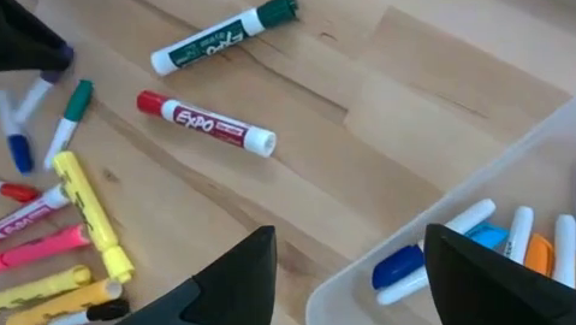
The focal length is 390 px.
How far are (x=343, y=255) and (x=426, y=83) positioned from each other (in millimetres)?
126

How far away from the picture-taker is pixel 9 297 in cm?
35.4

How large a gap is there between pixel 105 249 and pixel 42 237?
74 mm

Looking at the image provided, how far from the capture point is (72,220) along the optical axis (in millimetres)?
352

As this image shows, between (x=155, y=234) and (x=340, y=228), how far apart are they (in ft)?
0.50

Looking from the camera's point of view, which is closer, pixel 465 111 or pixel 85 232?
pixel 465 111

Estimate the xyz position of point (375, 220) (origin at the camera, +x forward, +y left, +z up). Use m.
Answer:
(0.255, -0.058, -0.039)

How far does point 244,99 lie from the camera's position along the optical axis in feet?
0.98

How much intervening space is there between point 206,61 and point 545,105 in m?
0.24

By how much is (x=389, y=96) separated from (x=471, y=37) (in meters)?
0.06

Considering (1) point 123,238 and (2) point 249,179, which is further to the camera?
(1) point 123,238

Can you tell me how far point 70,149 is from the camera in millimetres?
362

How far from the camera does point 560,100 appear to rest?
0.715ft

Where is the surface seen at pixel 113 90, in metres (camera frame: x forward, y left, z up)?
(0.348, 0.147, 0.060)

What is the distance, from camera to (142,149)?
1.088 ft

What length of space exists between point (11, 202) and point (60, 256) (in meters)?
0.08

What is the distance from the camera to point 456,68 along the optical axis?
242 mm

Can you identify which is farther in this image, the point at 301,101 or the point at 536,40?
the point at 301,101

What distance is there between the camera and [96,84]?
1.165 feet

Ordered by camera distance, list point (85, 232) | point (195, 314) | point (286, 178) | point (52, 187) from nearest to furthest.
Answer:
point (195, 314) < point (286, 178) < point (85, 232) < point (52, 187)

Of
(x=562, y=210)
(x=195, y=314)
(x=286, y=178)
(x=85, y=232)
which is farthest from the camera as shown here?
(x=85, y=232)

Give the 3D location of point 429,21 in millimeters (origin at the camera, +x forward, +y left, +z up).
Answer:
(251, -92, 92)

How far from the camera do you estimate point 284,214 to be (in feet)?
0.92
